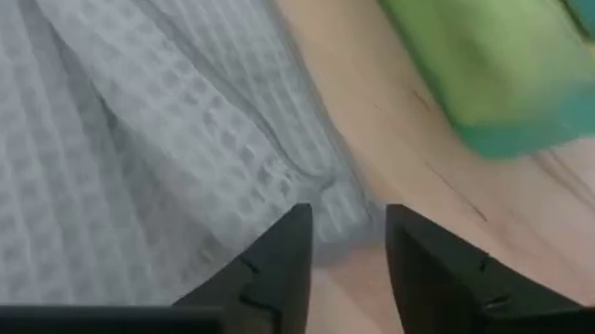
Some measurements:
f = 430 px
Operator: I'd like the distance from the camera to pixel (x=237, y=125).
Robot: 14.0 centimetres
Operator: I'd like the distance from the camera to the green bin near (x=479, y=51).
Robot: 15.9 centimetres
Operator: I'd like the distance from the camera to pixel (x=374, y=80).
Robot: 17.6 centimetres
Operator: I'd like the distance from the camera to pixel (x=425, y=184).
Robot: 16.5 centimetres
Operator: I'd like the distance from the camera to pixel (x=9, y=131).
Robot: 12.7 centimetres
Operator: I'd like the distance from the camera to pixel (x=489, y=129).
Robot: 16.6 centimetres
